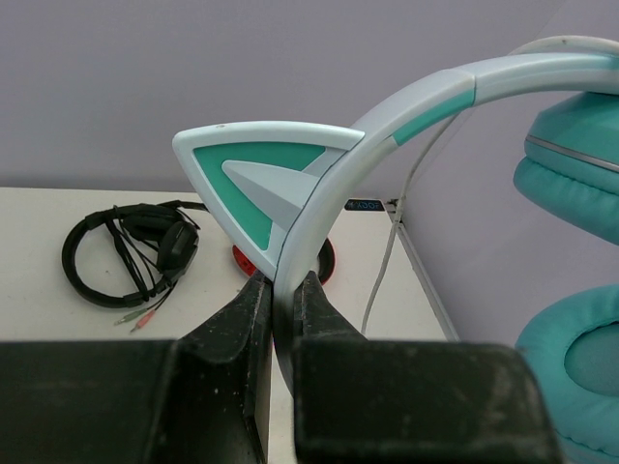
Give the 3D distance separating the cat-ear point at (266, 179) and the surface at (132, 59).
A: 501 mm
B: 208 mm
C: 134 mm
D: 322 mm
A
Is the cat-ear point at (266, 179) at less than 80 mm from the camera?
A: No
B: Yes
A
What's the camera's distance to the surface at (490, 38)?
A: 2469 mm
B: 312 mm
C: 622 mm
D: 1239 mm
C
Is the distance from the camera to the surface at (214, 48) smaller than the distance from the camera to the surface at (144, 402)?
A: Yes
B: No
B
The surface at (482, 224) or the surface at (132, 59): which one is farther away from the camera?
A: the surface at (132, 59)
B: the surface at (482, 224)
B
